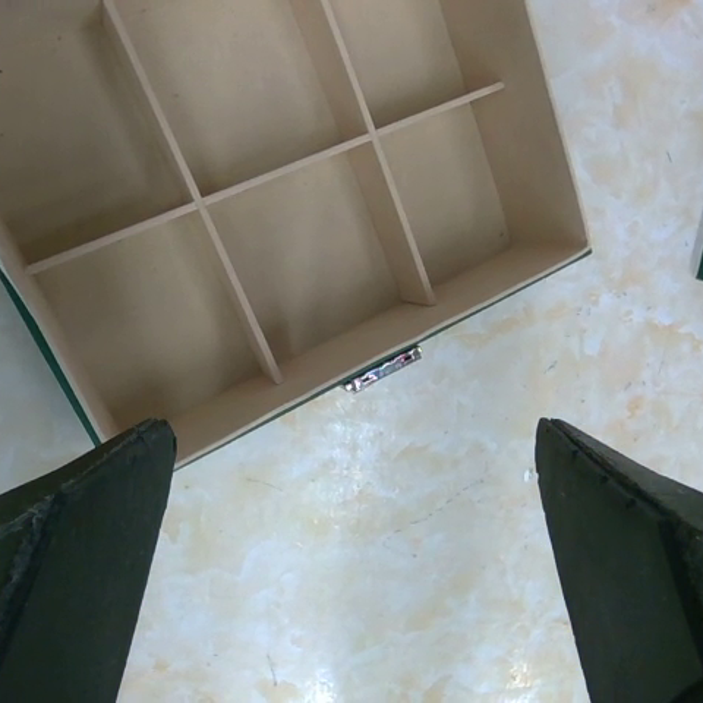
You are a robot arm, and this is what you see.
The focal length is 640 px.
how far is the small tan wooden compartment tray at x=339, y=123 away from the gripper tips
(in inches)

The straight-line distance between the gripper tips and the small tan wooden compartment tray at x=339, y=123 is 7.3 in.

